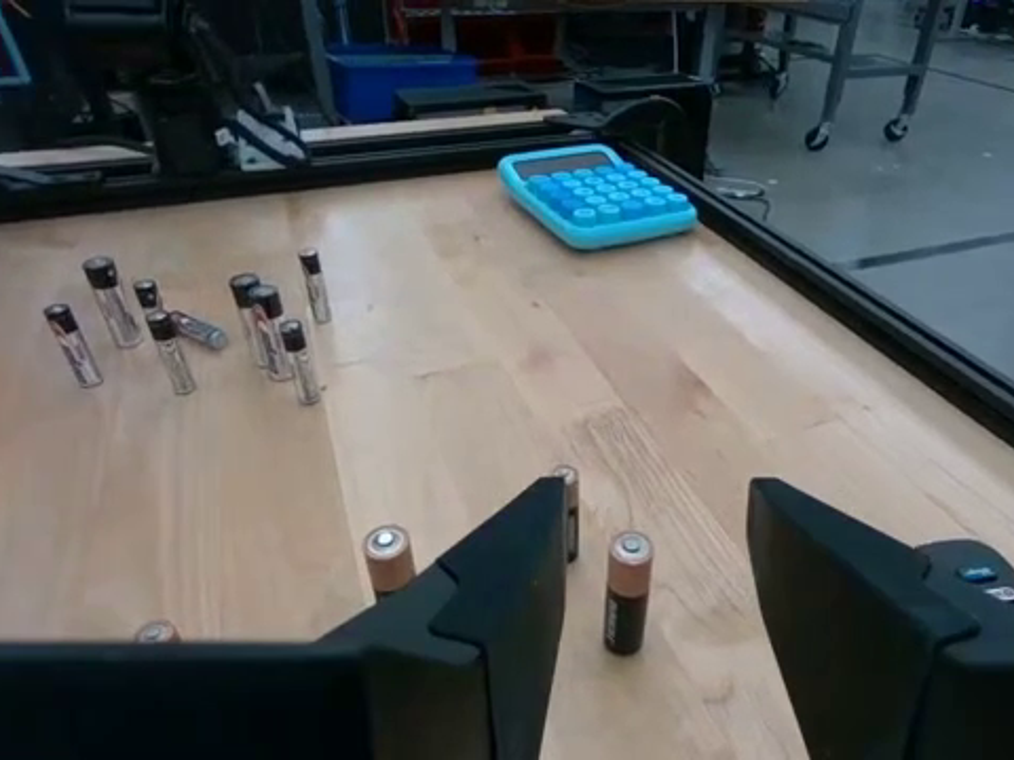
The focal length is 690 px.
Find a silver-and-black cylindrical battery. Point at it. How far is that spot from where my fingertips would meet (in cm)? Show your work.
Where the fingertips would meet: pixel (662, 499), depth ≈ 10.9 cm
Silver-and-black cylindrical battery: pixel (60, 317), depth ≈ 32.3 cm
Forward = object depth - fingertip depth = 32.3 - 10.9 = 21.4 cm
Right of the fingertips ≈ -26.6 cm
Down from the fingertips ≈ -5.0 cm
Distance = √(forward² + right² + down²) = √(21.4² + (-26.6)² + (-5.0)²) = 34.5 cm
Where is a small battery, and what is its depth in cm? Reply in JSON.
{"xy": [389, 558], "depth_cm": 20.4}
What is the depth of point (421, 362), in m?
0.372
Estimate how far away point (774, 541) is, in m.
0.093
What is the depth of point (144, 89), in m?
0.505
